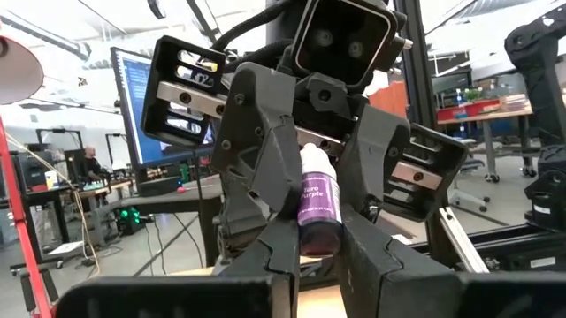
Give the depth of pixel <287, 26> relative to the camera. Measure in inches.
8 in.
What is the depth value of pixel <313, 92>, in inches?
7 in.
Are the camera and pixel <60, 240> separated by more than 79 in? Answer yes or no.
Yes.
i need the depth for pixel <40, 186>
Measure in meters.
3.44 m.
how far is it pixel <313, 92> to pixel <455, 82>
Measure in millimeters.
5712 mm.
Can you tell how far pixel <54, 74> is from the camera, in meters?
4.06 m.
